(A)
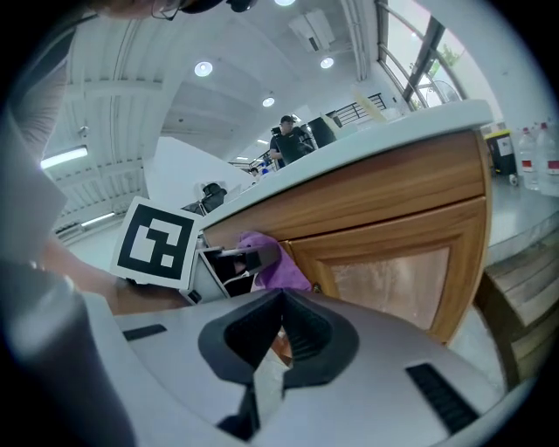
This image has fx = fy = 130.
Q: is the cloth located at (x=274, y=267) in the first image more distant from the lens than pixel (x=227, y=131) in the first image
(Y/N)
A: N
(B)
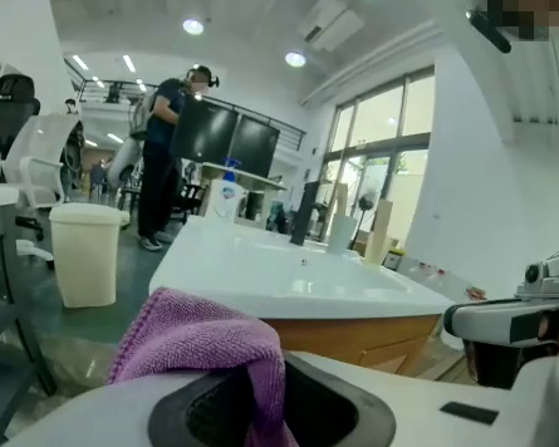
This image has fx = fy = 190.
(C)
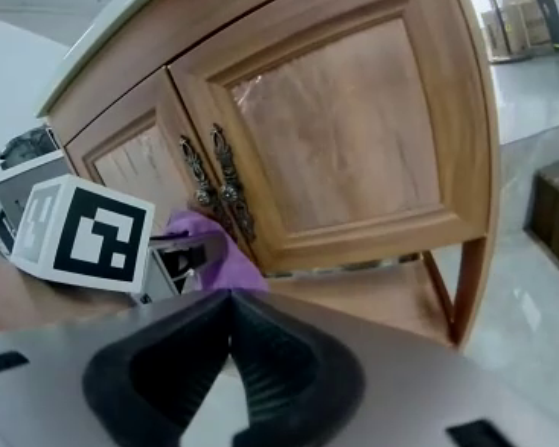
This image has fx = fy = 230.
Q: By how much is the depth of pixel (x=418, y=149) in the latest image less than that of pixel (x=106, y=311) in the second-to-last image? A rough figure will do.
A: 34 centimeters
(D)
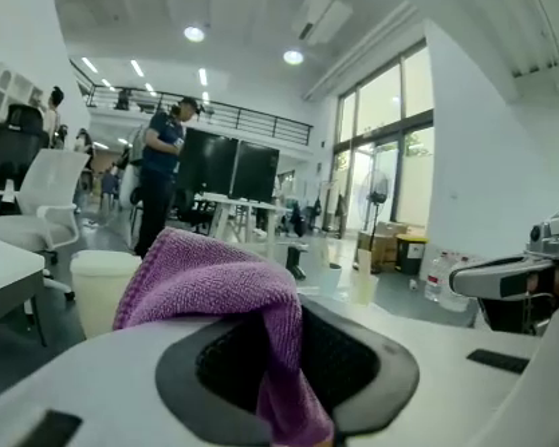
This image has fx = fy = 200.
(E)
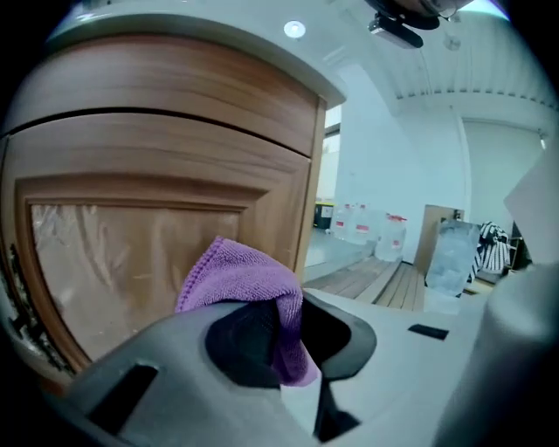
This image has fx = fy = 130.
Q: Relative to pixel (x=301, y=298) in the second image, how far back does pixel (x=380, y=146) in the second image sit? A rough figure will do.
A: 386 centimeters
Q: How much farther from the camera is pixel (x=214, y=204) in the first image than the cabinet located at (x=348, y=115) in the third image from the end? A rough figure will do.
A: 174 centimeters
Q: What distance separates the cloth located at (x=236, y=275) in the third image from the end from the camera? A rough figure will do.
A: 27 centimeters
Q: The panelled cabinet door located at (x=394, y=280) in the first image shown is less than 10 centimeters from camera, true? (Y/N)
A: N
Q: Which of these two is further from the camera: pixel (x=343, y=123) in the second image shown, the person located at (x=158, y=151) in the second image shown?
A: Pixel (x=343, y=123) in the second image shown
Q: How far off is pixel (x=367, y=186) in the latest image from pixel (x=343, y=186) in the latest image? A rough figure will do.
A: 50 centimeters
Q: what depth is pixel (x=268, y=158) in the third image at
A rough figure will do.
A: 23 centimeters
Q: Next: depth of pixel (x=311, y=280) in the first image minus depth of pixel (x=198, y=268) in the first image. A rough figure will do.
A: 12 centimeters
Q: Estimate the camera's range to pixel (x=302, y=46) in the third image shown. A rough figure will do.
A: 16 centimeters
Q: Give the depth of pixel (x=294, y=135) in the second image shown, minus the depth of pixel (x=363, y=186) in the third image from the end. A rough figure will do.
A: 650 centimeters
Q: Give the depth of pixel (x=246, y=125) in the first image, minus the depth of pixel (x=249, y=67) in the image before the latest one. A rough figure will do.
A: 89 centimeters
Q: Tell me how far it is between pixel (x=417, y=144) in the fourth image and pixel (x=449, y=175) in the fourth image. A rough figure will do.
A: 123 centimeters
